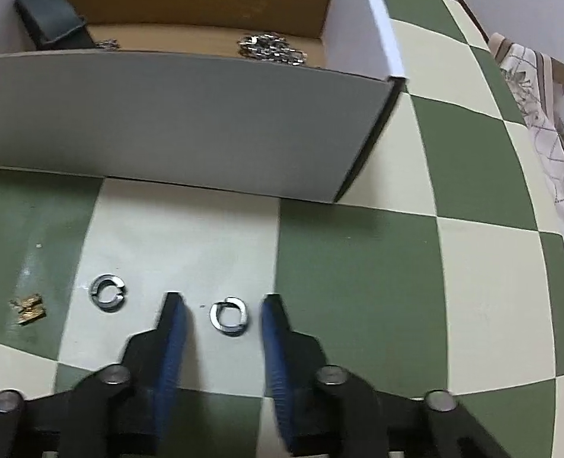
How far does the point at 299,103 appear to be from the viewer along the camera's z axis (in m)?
0.10

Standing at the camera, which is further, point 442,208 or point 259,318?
point 442,208

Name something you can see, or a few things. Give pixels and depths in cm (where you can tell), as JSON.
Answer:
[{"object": "dark pouch", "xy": [50, 15], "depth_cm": 12.0}, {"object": "open box", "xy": [166, 118], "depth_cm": 11.2}, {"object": "ring", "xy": [229, 315]}]

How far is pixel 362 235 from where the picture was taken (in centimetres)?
15.5

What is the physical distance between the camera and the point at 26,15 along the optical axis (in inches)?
4.75

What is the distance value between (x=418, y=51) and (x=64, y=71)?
0.23 meters

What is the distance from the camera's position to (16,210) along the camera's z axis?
132 mm

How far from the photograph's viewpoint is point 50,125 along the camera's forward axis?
4.46 inches

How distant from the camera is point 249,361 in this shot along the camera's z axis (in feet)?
0.41

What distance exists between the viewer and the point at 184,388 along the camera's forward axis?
0.12 m

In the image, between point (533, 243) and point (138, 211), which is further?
point (533, 243)

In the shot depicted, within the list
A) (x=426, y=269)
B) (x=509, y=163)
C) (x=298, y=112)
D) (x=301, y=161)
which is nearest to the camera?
(x=298, y=112)

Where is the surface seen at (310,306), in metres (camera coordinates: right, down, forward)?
(0.011, 0.030, 0.138)

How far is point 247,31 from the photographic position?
0.656 ft

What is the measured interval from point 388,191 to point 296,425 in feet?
0.41

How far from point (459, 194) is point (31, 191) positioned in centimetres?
21.0

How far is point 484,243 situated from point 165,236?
151 millimetres

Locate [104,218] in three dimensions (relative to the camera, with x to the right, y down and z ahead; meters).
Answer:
(-0.073, -0.004, 0.139)
